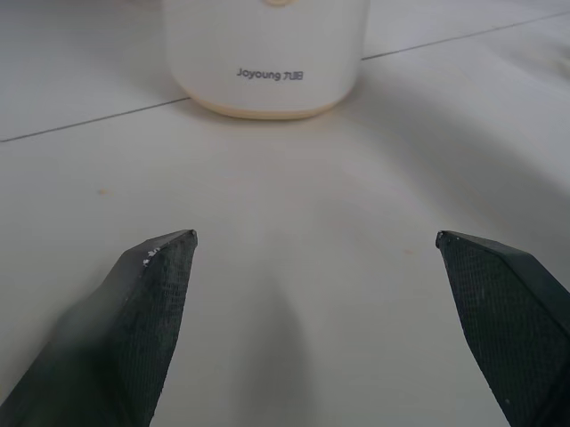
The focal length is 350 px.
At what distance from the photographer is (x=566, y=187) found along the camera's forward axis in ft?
0.717

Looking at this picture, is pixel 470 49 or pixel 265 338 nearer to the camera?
pixel 265 338

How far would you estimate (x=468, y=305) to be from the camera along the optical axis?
8.6 cm

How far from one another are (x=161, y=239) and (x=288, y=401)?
0.072m

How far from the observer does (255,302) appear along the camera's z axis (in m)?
0.142

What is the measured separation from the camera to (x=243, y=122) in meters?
0.228

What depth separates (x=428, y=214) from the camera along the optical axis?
0.615ft

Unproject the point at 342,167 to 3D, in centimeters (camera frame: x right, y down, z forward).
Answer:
(3.4, -2.9, 20.8)

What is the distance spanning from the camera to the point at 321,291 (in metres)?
0.149

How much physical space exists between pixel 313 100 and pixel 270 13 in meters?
0.062

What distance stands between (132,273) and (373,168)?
169 mm

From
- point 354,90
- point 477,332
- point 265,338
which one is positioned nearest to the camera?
point 477,332

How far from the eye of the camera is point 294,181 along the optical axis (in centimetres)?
19.5

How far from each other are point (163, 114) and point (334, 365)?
0.182 m

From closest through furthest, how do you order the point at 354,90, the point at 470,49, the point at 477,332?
1. the point at 477,332
2. the point at 354,90
3. the point at 470,49

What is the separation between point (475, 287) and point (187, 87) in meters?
0.211

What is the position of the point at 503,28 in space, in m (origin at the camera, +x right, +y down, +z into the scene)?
(0.260, -0.225, 0.411)

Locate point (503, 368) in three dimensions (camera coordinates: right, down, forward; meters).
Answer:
(0.045, 0.031, 0.071)

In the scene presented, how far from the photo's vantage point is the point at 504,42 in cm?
38.2

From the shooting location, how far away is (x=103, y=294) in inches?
2.49

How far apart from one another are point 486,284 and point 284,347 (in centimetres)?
7.8

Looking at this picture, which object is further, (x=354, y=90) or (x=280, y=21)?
(x=354, y=90)

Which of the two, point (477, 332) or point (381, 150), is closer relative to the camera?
point (477, 332)
